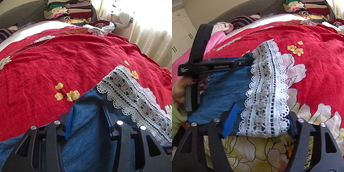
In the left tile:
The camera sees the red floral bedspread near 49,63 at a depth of 0.18 m.
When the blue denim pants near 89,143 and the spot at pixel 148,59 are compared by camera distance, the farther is the spot at pixel 148,59.
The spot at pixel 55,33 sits 0.32 m from the camera.
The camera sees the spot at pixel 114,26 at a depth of 1.06 m.
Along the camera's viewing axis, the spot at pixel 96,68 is 0.17 m out.
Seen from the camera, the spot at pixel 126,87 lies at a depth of 0.12 m.
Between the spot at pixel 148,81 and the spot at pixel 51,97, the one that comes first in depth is the spot at pixel 51,97.
